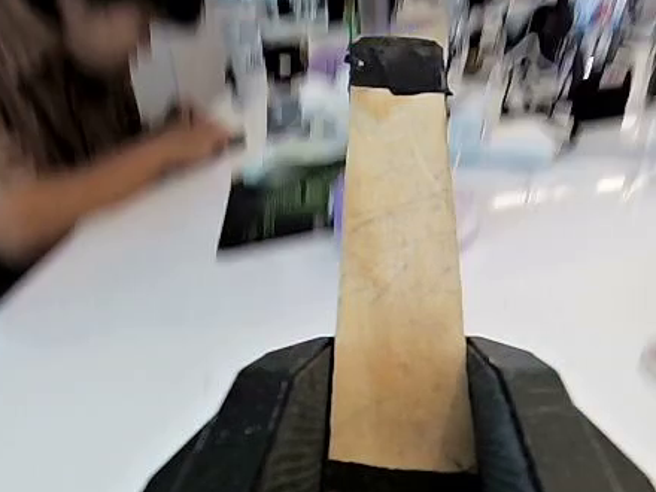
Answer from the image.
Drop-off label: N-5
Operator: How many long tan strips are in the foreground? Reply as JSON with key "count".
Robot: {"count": 1}
Operator: Say the depth of the spot at pixel (400, 227). [cm] Round it. Digits only.
Robot: 11
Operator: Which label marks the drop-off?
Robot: Label N-5
Operator: Tell me how far into the scene the surface at (570, 425) sits, measured from the camera. [cm] Round it. Digits only.
Robot: 5
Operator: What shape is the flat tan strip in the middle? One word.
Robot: Rectangular
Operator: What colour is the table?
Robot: The table is white.
